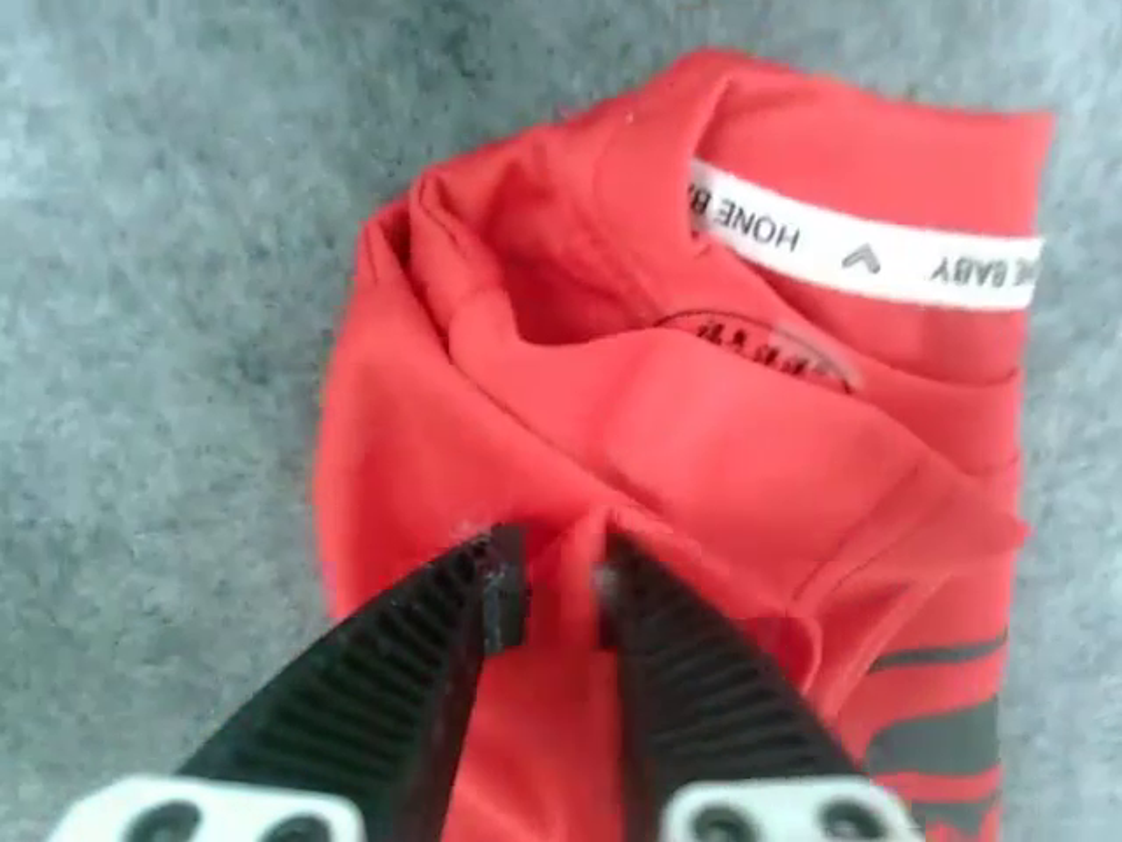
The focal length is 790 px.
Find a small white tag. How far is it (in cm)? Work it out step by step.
Location: (886, 262)
Endpoints: (690, 208), (1033, 285)
Size in pixels = sqrt((1033 - 690)^2 + (285 - 208)^2) = 352 px
Physical size: about 6.0 cm
Depth = focal length * physical size / size in pixels = 790 * 6.0 / 352 = 13.5 cm
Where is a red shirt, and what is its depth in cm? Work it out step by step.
Location: (768, 386)
Endpoints: (322, 430), (1017, 473)
Size in pixels = sqrt((1017 - 322)^2 + (473 - 430)^2) = 696 px
Physical size: about 12.4 cm
Depth = focal length * physical size / size in pixels = 790 * 12.4 / 696 = 14.1 cm
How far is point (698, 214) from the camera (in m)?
0.134
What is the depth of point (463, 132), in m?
0.146
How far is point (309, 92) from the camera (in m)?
0.142
